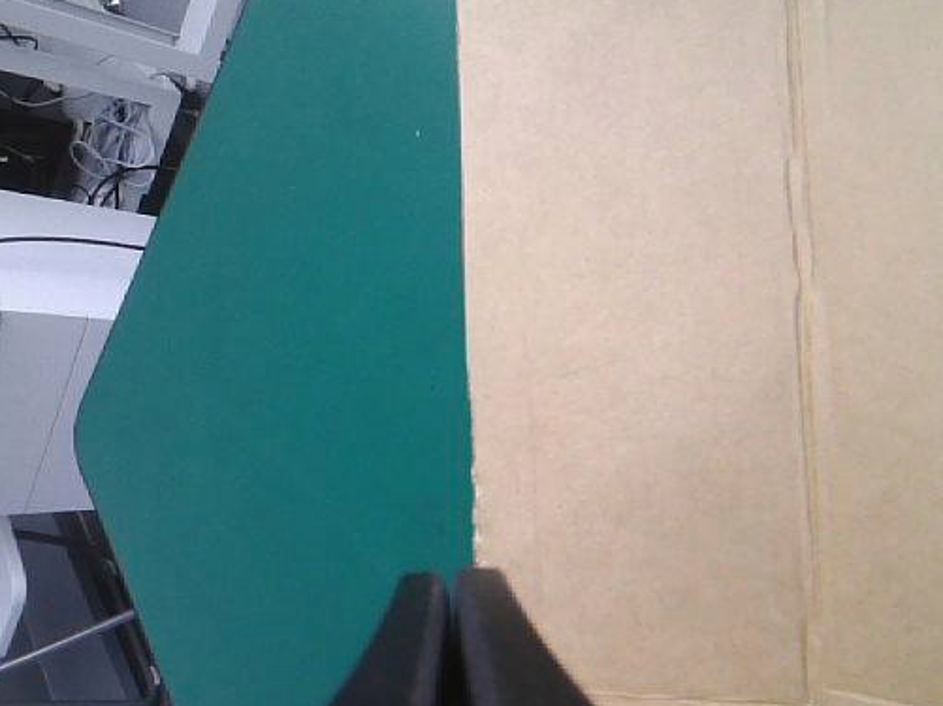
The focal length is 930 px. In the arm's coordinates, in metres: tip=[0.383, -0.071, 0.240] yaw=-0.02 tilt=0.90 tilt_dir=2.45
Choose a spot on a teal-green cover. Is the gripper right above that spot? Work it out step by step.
Teal-green cover: at (277, 422)
Spot straight below the gripper: (910, 579)
Offset right in the picture ≈ -0.284 m
Offset up in the picture ≈ 0.070 m
Picture right, in the arm's axes = (cos(yaw), sin(yaw)) = (cos(-0.02), sin(-0.02)) = (1.000, -0.020)
Picture up, in the arm's axes = (-sin(yaw), cos(yaw)) = (0.020, 1.000)
Move = offset right * picture right + offset up * picture up = -0.284 * (1.000, -0.020) + 0.070 * (0.020, 1.000) = (-0.283, 0.076) m
Goal = tip + move = (0.383, -0.071) + (-0.283, 0.076) = (0.100, 0.005) m
Length of the move = sqrt((-0.283)^2 + 0.076^2) = 0.293 m
Lined up (within 0.02 m)? 0.293 >= 0.02, so no
